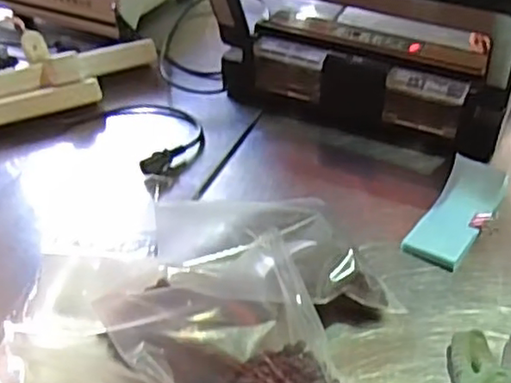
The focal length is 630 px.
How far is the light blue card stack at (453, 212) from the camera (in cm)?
71.2
